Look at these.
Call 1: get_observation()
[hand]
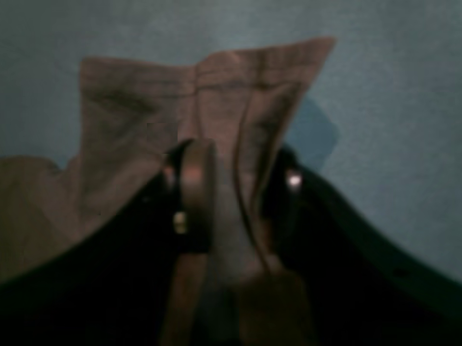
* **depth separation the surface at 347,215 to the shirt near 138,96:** 5.6 cm
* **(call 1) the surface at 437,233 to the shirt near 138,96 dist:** 13.3 cm
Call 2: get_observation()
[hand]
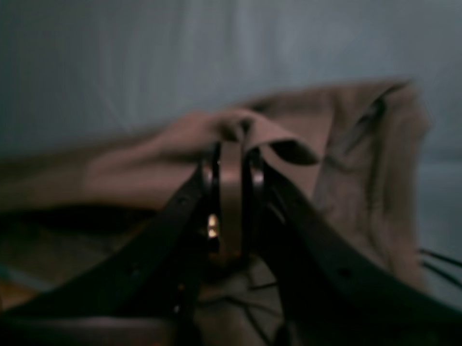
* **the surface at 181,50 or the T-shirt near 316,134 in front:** the T-shirt near 316,134
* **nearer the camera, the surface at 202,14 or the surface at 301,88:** the surface at 301,88
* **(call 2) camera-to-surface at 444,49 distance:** 17.3 cm
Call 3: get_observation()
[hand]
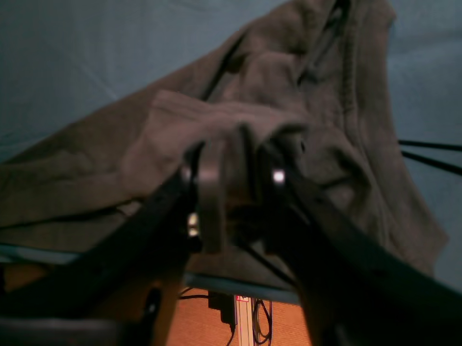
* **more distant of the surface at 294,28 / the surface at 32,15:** the surface at 32,15
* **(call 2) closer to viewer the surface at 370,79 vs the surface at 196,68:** the surface at 370,79
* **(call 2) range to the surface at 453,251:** 16.0 cm
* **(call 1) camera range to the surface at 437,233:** 8.4 cm
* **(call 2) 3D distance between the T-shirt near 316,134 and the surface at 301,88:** 4.5 cm
